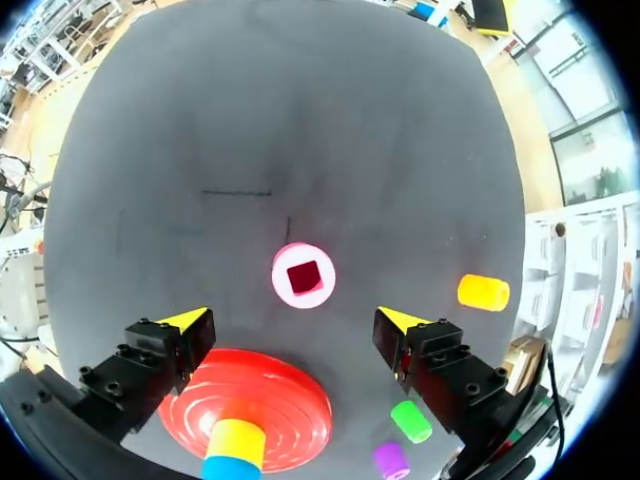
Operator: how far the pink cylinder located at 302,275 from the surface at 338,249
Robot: approx. 5.8 centimeters
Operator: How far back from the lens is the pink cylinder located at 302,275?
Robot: approx. 12.3 centimeters
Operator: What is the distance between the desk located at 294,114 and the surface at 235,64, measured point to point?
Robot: approx. 9.4 centimeters
